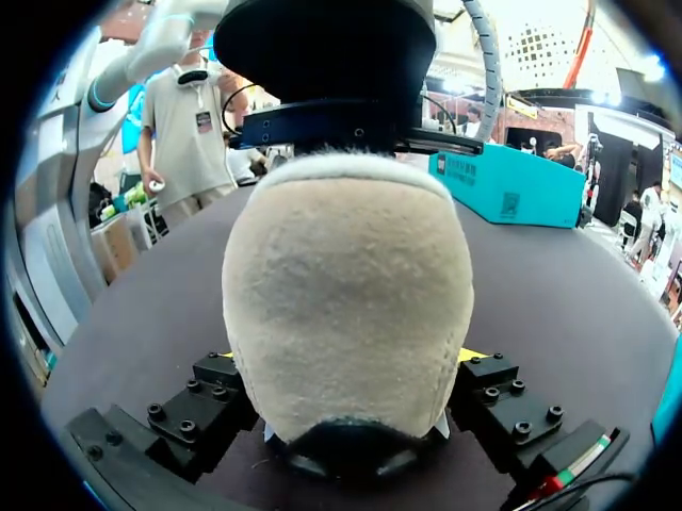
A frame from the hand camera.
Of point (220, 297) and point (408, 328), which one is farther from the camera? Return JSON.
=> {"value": "point (220, 297)"}
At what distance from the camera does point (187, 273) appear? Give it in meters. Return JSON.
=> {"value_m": 0.226}
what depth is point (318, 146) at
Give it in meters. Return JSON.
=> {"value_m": 0.096}
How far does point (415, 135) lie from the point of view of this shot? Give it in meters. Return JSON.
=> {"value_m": 0.093}
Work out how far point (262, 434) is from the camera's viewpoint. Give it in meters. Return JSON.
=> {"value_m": 0.087}
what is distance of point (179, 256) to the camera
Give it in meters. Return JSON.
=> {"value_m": 0.265}
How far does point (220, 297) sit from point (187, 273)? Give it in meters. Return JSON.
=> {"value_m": 0.093}
